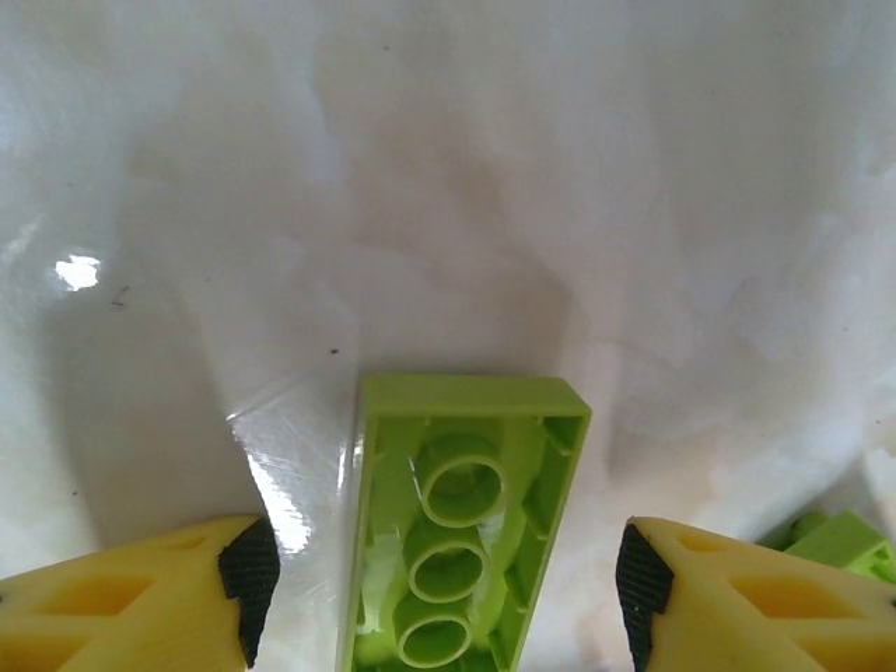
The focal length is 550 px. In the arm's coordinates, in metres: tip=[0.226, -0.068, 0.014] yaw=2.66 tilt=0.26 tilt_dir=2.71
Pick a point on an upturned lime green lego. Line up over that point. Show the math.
Upturned lime green lego: at (469, 525)
Going straight down, the gripper lands at: (443, 541)
Offset right in the image: about 0.002 m
Offset up in the image: about 0.009 m
Image right, in the arm's axes = (cos(yaw), sin(yaw)) = (cos(2.66), sin(2.66)) = (-0.886, 0.463)
Image up, in the arm's axes = (-sin(yaw), cos(yaw)) = (-0.463, -0.886)
Move = offset right * image right + offset up * image up = 0.002 * (-0.886, 0.463) + 0.009 * (-0.463, -0.886) = (-0.006, -0.007) m
New position = tip + move = (0.226, -0.068) + (-0.006, -0.007) = (0.220, -0.075) m
Length of the move = sqrt((-0.006)^2 + (-0.007)^2) = 0.009 m
Lined up before moving (within 0.02 m)? 0.009 < 0.02, so yes
